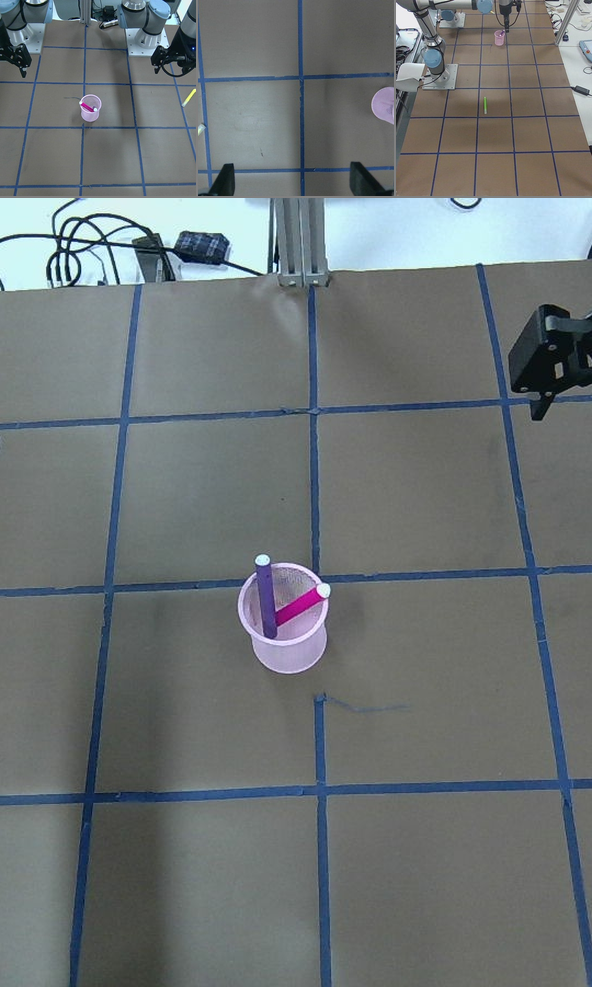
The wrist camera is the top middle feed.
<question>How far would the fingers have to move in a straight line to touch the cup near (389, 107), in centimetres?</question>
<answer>31.4 centimetres.</answer>
